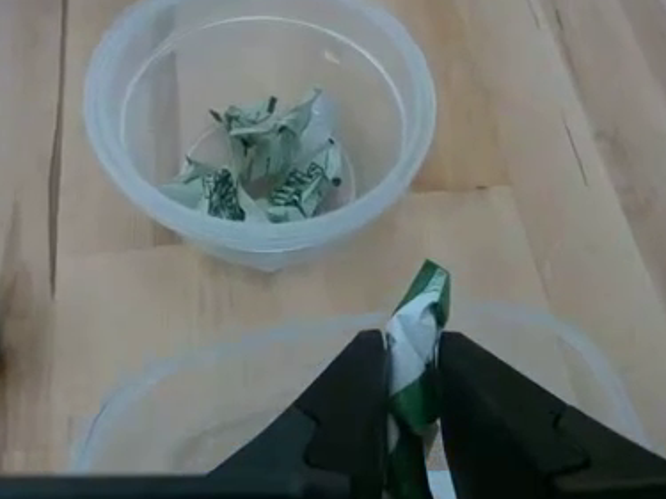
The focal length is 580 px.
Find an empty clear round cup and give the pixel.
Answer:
(187,382)

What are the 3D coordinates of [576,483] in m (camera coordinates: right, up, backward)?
(0.023, -0.023, -0.054)

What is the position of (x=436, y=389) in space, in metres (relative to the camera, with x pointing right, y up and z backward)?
(0.018, -0.024, -0.098)

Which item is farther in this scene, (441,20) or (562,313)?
(441,20)

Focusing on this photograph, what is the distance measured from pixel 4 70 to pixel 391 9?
19.0 cm

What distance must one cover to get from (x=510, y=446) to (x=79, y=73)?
0.263 m

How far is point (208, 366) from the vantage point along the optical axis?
0.677ft

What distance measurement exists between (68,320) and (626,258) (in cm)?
22.7

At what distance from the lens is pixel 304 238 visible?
7.08 inches

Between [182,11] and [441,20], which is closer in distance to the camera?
[182,11]

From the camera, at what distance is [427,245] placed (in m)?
0.239

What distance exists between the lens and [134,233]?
0.757ft

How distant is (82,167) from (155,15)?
73 mm

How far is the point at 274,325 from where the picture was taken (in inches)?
8.44

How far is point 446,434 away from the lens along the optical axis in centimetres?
9.5

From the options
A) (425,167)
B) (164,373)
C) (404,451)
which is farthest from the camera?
(425,167)

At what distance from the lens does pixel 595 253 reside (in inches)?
9.62

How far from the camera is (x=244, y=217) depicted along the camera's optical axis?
21.5 cm
